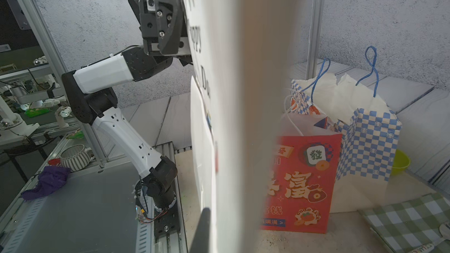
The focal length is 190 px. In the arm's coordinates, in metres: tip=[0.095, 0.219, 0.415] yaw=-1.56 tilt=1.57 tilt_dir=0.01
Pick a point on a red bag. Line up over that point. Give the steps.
Red bag: pixel (306, 159)
Going straight down, the gripper lands: below the image
Error right in the image ~ 0.164 m
Error up in the image ~ 0.240 m
Image right, in the arm's axes = (cos(yaw), sin(yaw)) = (cos(-1.56), sin(-1.56)) = (0.011, -1.000)
Image up, in the arm's axes = (-sin(yaw), cos(yaw)) = (1.000, 0.011)
Move = error right * image right + error up * image up = 0.164 * (0.011, -1.000) + 0.240 * (1.000, 0.011) = (0.242, -0.161) m
Goal = tip + move = (0.095, 0.219) + (0.242, -0.161) = (0.337, 0.058) m
Distance to move = sqrt(0.242**2 + (-0.161)**2) = 0.291 m
Lined up before moving (within 0.02 m)? 0.291 >= 0.02, so no
